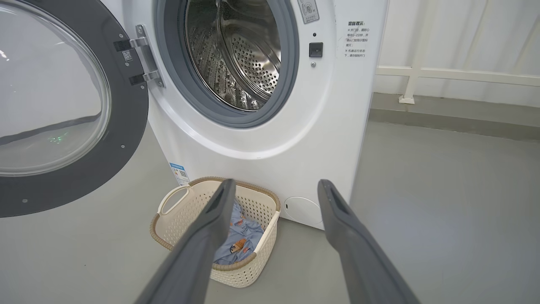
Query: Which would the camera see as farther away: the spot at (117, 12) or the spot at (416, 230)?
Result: The spot at (416, 230).
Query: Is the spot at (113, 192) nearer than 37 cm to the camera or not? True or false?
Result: False.
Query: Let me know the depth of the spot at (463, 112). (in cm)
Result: 90.0 cm.
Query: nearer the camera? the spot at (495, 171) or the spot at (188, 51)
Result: The spot at (188, 51).
